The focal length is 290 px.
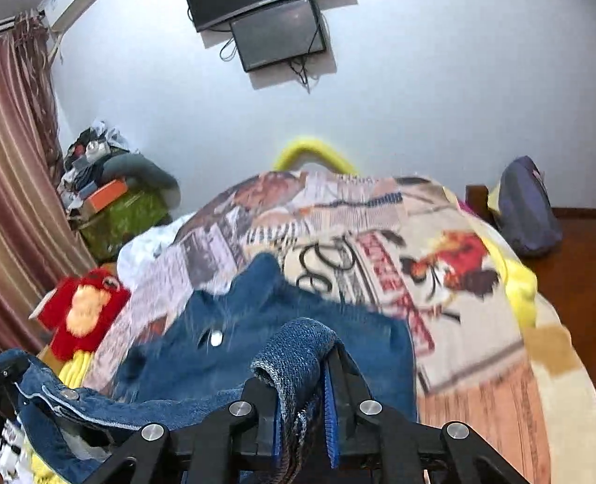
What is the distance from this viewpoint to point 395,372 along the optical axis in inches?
10.40

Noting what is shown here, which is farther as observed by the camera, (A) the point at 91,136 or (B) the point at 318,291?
(A) the point at 91,136

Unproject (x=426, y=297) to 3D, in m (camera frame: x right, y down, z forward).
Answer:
(0.183, 0.075, 0.375)

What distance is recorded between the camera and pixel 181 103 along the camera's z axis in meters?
1.418

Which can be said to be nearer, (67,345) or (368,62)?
(67,345)

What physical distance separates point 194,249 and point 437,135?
121.6 centimetres

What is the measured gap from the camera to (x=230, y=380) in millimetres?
315

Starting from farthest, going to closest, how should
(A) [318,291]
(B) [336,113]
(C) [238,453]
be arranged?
(B) [336,113] > (A) [318,291] > (C) [238,453]

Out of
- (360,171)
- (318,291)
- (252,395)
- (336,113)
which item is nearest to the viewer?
(252,395)

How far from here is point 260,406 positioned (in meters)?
0.076

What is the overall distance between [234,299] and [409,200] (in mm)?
439

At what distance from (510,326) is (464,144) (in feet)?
4.050

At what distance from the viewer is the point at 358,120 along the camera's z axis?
130.2 cm

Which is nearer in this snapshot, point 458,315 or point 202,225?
point 458,315

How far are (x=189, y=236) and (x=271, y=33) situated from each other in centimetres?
101.7

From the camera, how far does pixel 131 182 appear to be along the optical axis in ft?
4.954

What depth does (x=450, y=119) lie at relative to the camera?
1166 mm

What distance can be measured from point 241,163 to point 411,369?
150.4cm

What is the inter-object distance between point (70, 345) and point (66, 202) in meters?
1.430

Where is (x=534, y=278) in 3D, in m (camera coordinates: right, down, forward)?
(0.385, 0.046, 0.350)

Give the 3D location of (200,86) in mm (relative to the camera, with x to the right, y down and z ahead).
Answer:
(-527, -864, 1346)

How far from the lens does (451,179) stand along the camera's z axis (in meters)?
1.338

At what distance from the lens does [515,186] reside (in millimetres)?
1083
